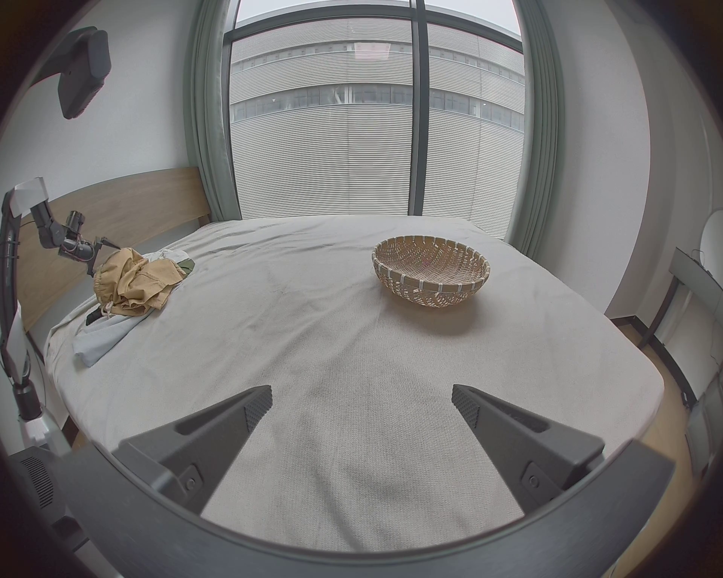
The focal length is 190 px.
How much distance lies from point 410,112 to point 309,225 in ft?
3.584

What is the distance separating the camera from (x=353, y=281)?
487 millimetres

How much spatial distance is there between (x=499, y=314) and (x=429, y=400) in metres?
0.270

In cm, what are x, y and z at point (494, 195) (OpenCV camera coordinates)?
(102.9, -72.5, 121.5)

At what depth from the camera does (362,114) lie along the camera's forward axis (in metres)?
1.070

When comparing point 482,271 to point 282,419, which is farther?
point 482,271

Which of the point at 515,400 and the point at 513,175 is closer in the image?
the point at 515,400

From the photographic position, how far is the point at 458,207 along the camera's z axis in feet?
4.282

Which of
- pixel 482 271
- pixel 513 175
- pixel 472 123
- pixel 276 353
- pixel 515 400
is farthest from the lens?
pixel 513 175

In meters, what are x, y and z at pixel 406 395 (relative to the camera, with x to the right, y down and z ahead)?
(0.059, 0.135, 0.229)

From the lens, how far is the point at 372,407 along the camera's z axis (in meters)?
0.216

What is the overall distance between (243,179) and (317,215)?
0.718m

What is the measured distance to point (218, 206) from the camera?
1236mm

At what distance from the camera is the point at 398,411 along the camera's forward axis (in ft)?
0.688

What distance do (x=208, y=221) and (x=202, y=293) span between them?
1268 millimetres

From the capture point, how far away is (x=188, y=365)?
0.846 feet

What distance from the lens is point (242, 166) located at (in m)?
1.222

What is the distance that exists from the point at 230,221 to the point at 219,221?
0.143 m

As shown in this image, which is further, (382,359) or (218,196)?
(218,196)

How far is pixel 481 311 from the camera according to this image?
37.5cm

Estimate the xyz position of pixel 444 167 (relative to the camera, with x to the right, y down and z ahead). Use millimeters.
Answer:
(590, -864, 1165)

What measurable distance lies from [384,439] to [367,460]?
0.030m

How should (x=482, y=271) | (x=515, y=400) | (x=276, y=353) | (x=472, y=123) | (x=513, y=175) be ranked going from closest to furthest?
(x=515, y=400) → (x=276, y=353) → (x=482, y=271) → (x=472, y=123) → (x=513, y=175)
